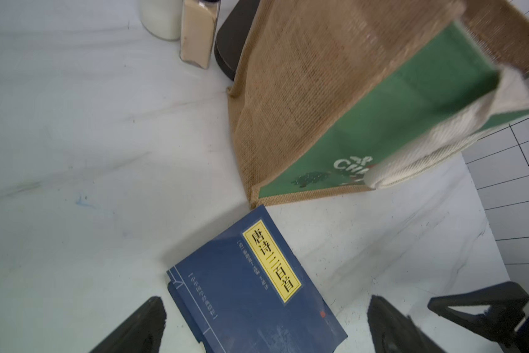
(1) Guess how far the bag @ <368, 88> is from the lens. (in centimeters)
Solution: 11.7 centimeters
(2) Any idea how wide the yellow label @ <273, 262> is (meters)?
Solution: 0.029 meters
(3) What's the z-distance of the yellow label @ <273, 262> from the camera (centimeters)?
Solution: 25.3 centimeters
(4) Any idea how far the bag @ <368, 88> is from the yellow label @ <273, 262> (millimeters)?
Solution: 198 millimeters
